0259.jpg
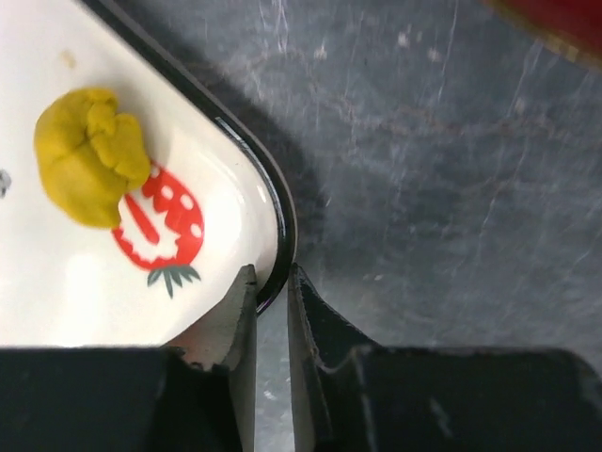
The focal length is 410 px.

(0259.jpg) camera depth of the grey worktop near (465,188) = 0.137 m
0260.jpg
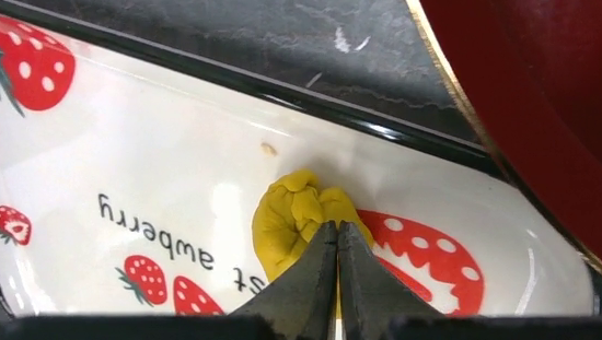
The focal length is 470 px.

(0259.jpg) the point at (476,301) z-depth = 0.148 m
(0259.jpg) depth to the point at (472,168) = 0.135 m
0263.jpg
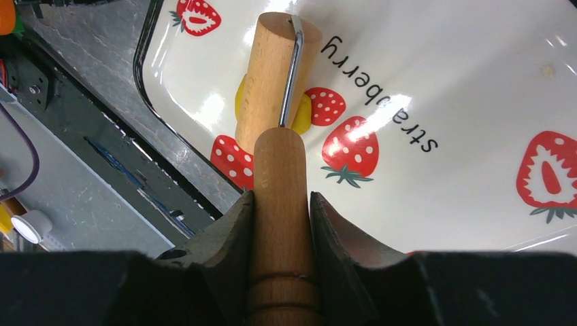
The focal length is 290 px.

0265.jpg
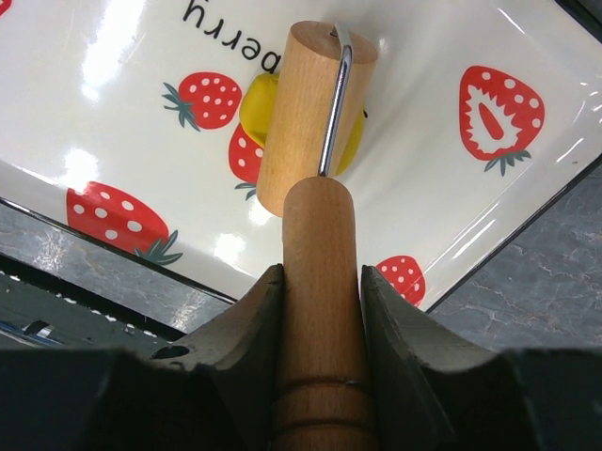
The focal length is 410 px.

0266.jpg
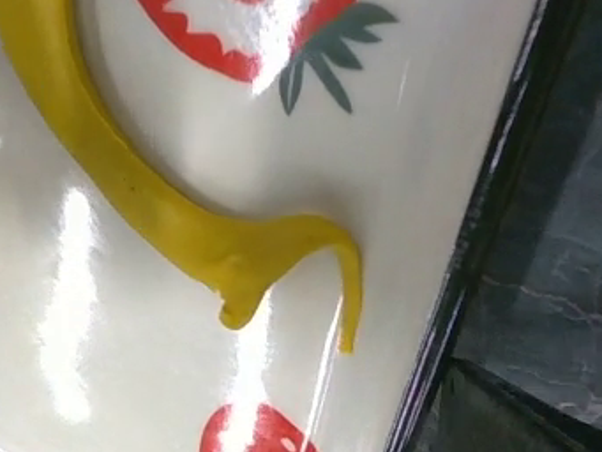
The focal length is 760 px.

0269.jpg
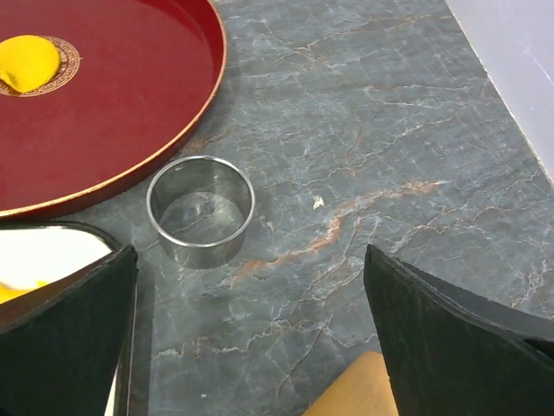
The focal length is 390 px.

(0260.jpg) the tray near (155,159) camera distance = 0.218 m
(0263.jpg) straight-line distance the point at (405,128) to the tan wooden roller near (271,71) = 0.108 m
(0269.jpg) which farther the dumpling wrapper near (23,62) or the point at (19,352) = the dumpling wrapper near (23,62)
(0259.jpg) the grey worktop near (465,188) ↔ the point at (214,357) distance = 0.103 m
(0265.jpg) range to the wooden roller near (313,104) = 0.175 m
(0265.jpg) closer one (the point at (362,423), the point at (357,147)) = the point at (362,423)
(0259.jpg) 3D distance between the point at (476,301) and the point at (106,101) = 0.151 m
